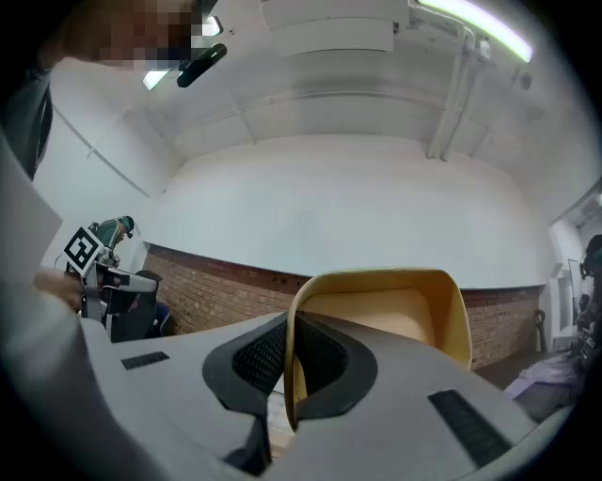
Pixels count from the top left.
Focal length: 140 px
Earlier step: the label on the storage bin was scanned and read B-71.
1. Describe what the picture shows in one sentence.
A wide-angle view from a gripper shows its grey and black jaws holding a yellowish container in a room with white walls and a strip of brick.
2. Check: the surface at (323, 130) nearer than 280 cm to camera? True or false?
true
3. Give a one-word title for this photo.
Gripping
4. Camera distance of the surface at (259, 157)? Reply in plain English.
It's about 162 cm away.
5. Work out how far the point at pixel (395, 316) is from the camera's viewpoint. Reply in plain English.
The camera is 12 cm from the point at pixel (395, 316).
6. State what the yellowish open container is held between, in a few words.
Between the gripper's jaws
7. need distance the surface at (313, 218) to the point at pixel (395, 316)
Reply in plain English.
It's about 100 cm.
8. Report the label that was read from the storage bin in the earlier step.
The storage bin's label read B-71.
